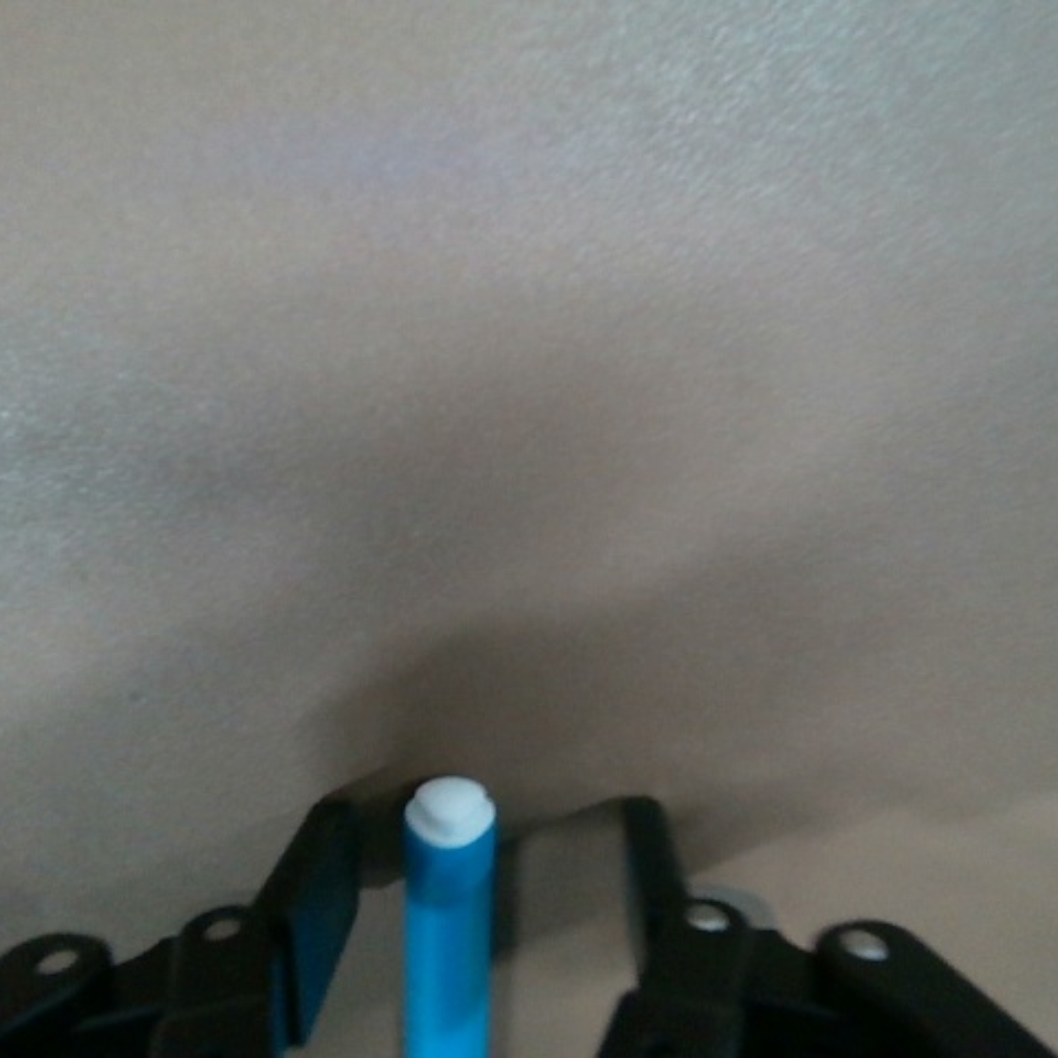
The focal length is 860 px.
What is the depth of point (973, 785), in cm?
15.6
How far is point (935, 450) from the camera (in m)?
0.137
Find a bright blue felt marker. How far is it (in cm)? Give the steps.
Location: (448, 907)
Edge pixels: (404, 916), (492, 916)
Size in the image = 492 - 404 = 88 px
Physical size: about 1.6 cm
Distance from the camera = focal length * physical size / size in the image = 860 * 1.6 / 88 = 15.6 cm
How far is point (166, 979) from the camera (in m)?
0.108
